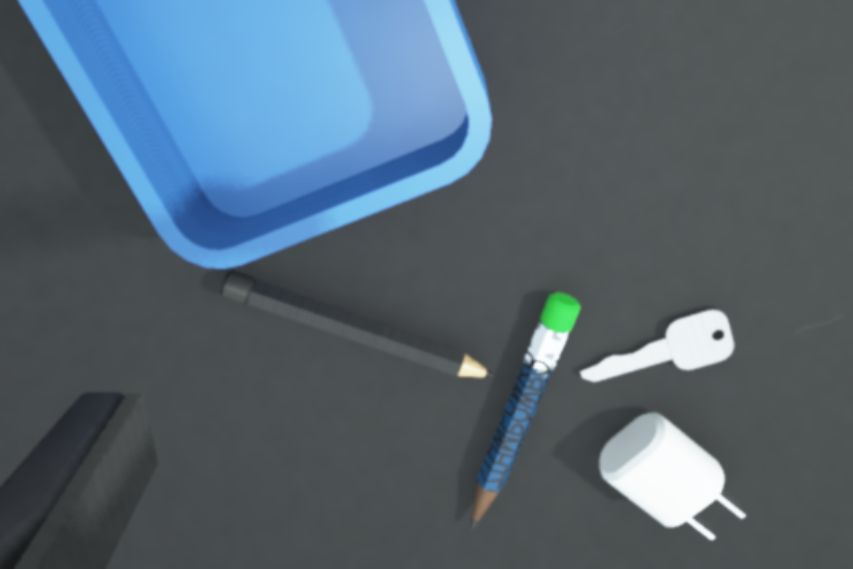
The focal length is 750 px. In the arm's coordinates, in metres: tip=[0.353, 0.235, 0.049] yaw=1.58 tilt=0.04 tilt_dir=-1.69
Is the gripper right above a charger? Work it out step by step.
Charger: at (664, 473)
Spot straight below the gripper: (484, 166)
Offset right in the image ≈ 0.057 m
Offset up in the image ≈ -0.094 m
Image right, in the arm's axes = (cos(yaw), sin(yaw)) = (cos(1.58), sin(1.58)) = (-0.009, 1.000)
Image up, in the arm's axes = (-sin(yaw), cos(yaw)) = (-1.000, -0.009)
Move = offset right × image right + offset up × image up = 0.057 × (-0.009, 1.000) + (-0.094) × (-1.000, -0.009) = (0.093, 0.058) m
Goal = tip + move = (0.353, 0.235) + (0.093, 0.058) = (0.446, 0.293) m
Length of the move = √(0.093² + 0.058²) = 0.110 m
Lined up (within 0.02 m)? 0.110 ≥ 0.02, so no
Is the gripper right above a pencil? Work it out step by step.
Pencil: at (524, 399)
Spot straight below the gripper: (484, 166)
Offset right in the image ≈ 0.013 m
Offset up in the image ≈ -0.073 m
Image right, in the arm's axes = (cos(yaw), sin(yaw)) = (cos(1.58), sin(1.58)) = (-0.009, 1.000)
Image up, in the arm's axes = (-sin(yaw), cos(yaw)) = (-1.000, -0.009)
Move = offset right × image right + offset up × image up = 0.013 × (-0.009, 1.000) + (-0.073) × (-1.000, -0.009) = (0.073, 0.014) m
Goal = tip + move = (0.353, 0.235) + (0.073, 0.014) = (0.426, 0.249) m
Length of the move = √(0.073² + 0.014²) = 0.074 m
Lined up (within 0.02 m)? 0.074 ≥ 0.02, so no
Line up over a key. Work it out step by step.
Key: at (677, 344)
Spot straight below the gripper: (484, 166)
Offset right in the image ≈ 0.060 m
Offset up in the image ≈ -0.057 m
Image right, in the arm's axes = (cos(yaw), sin(yaw)) = (cos(1.58), sin(1.58)) = (-0.009, 1.000)
Image up, in the arm's axes = (-sin(yaw), cos(yaw)) = (-1.000, -0.009)
Move = offset right × image right + offset up × image up = 0.060 × (-0.009, 1.000) + (-0.057) × (-1.000, -0.009) = (0.056, 0.061) m
Goal = tip + move = (0.353, 0.235) + (0.056, 0.061) = (0.409, 0.296) m
Length of the move = √(0.056² + 0.061²) = 0.083 m
Lined up before moving (within 0.02 m)? 0.083 ≥ 0.02, so no
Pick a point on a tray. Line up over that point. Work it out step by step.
Tray: at (269, 105)
Spot straight below the gripper: (484, 166)
Offset right in the image ≈ -0.060 m
Offset up in the image ≈ 0.019 m
Image right, in the arm's axes = (cos(yaw), sin(yaw)) = (cos(1.58), sin(1.58)) = (-0.009, 1.000)
Image up, in the arm's axes = (-sin(yaw), cos(yaw)) = (-1.000, -0.009)
Move = offset right × image right + offset up × image up = -0.060 × (-0.009, 1.000) + 0.019 × (-1.000, -0.009) = (-0.018, -0.060) m
Goal = tip + move = (0.353, 0.235) + (-0.018, -0.060) = (0.335, 0.175) m
Length of the move = √((-0.018)² + (-0.060)²) = 0.063 m
Lined up before moving (within 0.02 m)? 0.063 ≥ 0.02, so no
